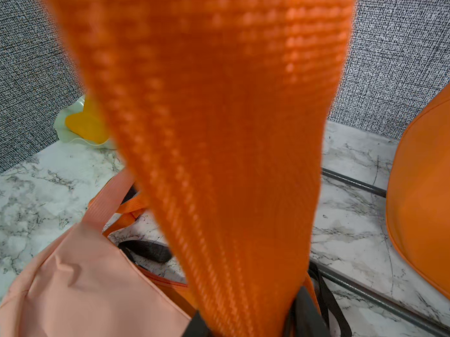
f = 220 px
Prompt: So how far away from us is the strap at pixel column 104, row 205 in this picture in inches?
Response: 13.8 inches

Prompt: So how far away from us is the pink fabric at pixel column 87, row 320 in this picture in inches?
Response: 8.5 inches

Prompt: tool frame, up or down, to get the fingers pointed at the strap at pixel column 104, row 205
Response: Down

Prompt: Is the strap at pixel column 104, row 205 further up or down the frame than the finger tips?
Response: Up

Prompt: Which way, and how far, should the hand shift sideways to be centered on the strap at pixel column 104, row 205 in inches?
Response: Left by 9.8 inches

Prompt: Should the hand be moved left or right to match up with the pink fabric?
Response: Left

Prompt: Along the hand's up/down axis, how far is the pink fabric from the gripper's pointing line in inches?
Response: Down by 5.0 inches

